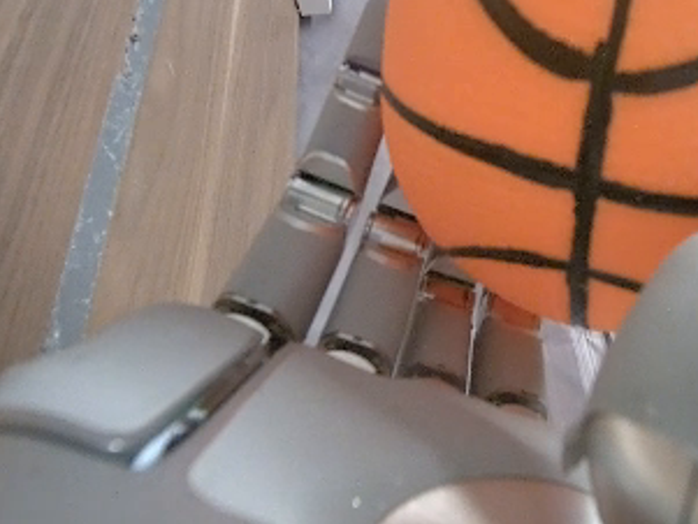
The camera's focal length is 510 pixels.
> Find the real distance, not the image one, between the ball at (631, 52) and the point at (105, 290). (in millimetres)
250 millimetres
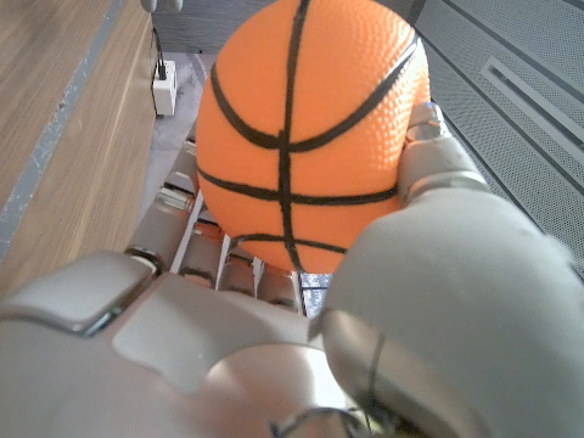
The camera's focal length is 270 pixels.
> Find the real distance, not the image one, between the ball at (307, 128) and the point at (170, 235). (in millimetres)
62 millimetres
